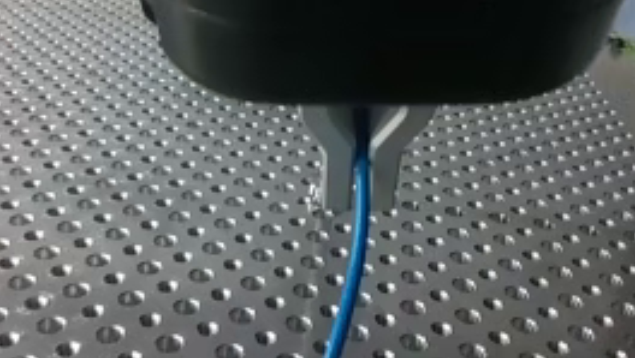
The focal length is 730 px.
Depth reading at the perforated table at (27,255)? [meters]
Somewhere near 0.275m.

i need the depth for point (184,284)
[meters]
Approximately 0.269m.

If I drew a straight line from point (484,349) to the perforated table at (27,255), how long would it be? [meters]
I'd say 0.171m.

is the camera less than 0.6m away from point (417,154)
yes

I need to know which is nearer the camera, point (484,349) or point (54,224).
Point (484,349), it seems.

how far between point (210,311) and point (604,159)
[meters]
My estimate is 0.260m.

